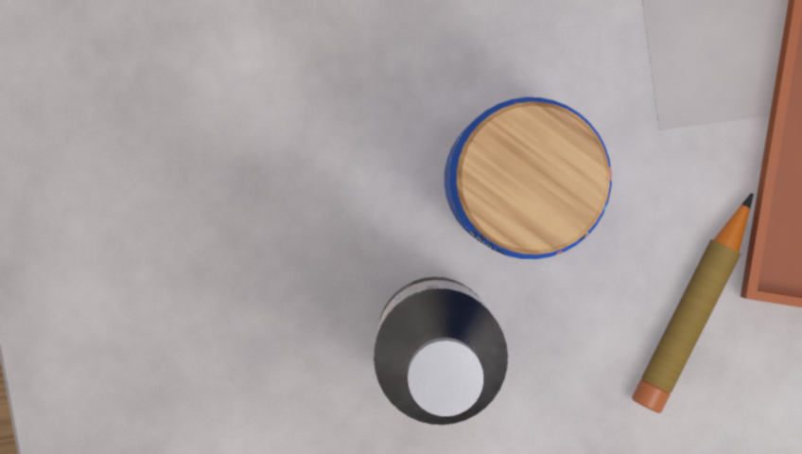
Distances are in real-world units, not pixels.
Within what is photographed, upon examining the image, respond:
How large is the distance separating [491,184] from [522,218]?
2.0 cm

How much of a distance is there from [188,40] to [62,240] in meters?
0.12

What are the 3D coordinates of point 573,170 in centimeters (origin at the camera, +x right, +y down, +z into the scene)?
(7.7, -2.5, 85.3)

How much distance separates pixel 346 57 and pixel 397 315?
0.632 feet

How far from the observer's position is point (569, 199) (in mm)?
853

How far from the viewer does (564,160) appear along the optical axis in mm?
853

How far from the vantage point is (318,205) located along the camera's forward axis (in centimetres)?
99.4

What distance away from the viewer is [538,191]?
853 mm

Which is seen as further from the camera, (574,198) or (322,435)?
(322,435)

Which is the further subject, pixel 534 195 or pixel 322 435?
pixel 322 435

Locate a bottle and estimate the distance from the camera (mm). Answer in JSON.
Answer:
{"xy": [439, 352], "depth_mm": 764}

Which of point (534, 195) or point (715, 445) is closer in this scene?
point (534, 195)

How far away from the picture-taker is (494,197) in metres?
0.85

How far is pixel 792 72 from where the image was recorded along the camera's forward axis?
0.97m

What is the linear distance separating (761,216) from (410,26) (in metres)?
0.20

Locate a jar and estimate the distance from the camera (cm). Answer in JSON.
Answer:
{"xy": [529, 178], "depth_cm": 85.3}

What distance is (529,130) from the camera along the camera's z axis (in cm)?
85.2

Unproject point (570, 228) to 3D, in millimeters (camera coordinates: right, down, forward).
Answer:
(75, 1, 853)

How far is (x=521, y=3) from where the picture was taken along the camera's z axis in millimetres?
992
